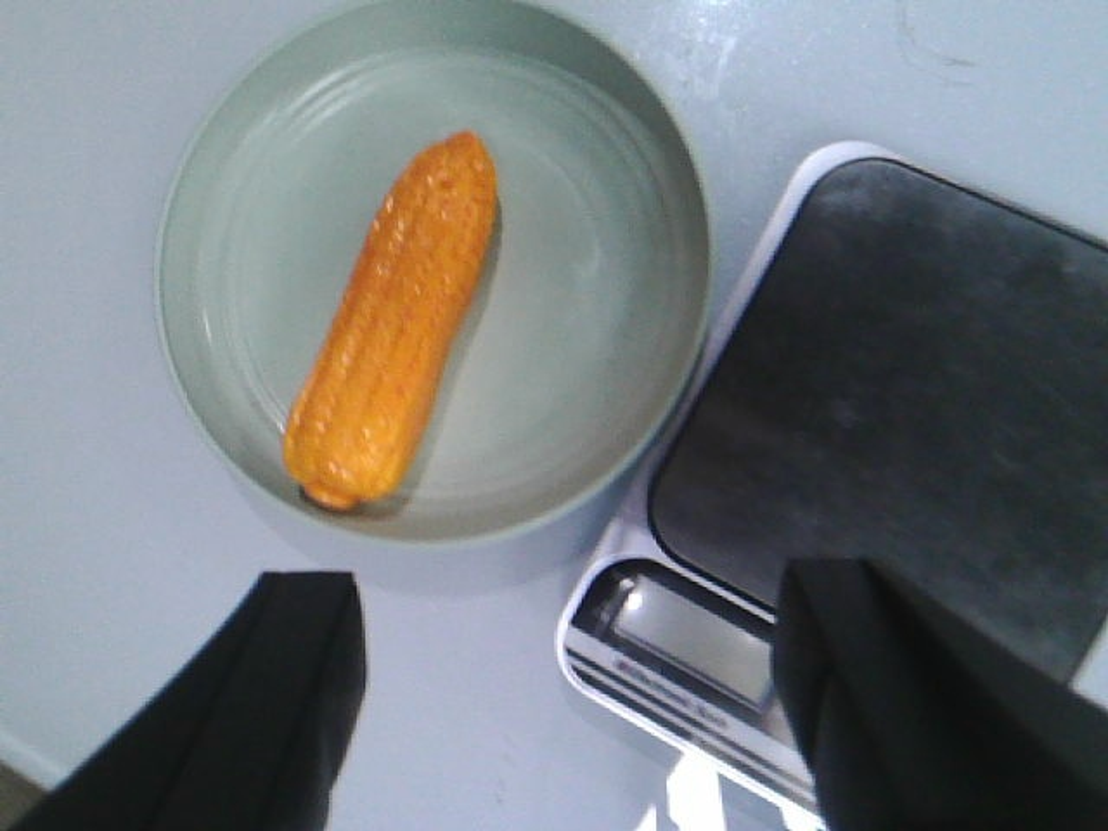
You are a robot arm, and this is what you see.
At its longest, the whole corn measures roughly 134 millimeters.
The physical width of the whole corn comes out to 40 millimeters.
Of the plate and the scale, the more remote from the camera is the plate.
